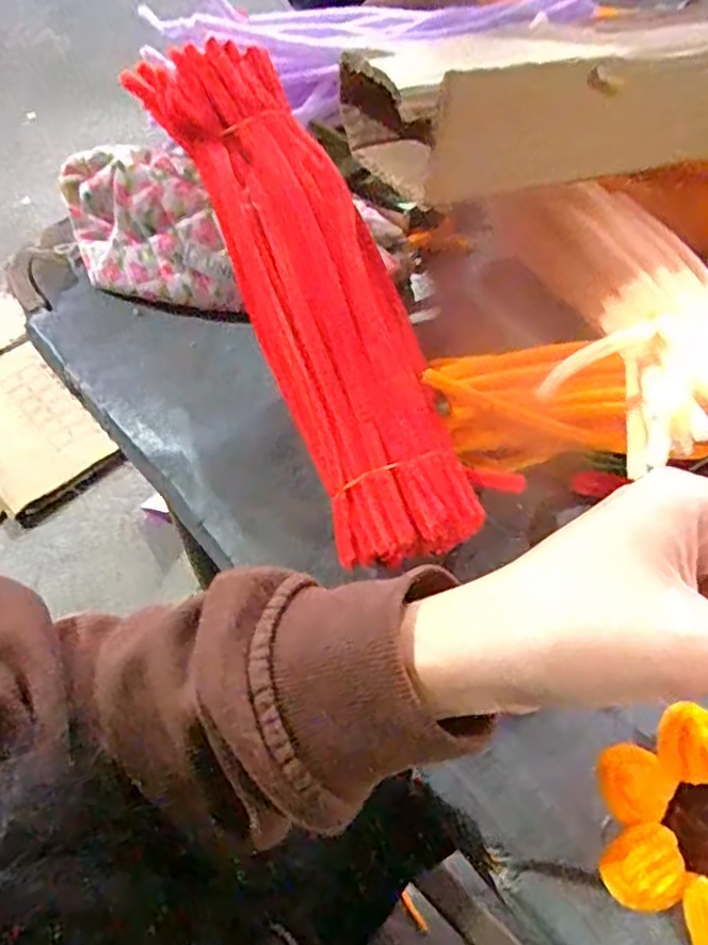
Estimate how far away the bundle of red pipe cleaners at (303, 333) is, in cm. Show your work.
Opposite edges: (193, 44), (427, 558)
True span ≈ 27.2 cm
Apparent span = √((427 - 193)² + (558 - 44)²) = 565 px
Focal length ≈ 670 px
Depth = focal length · true span / apparent span = 670 · 27.2 / 565 = 32.3 cm
